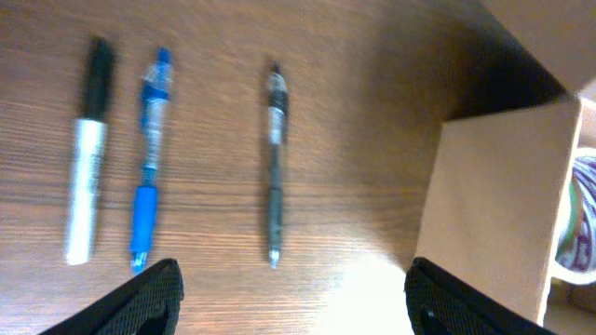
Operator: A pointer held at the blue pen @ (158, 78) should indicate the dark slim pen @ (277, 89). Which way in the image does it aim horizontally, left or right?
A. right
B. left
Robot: A
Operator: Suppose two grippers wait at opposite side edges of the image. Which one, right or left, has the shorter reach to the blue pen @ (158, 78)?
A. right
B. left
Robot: B
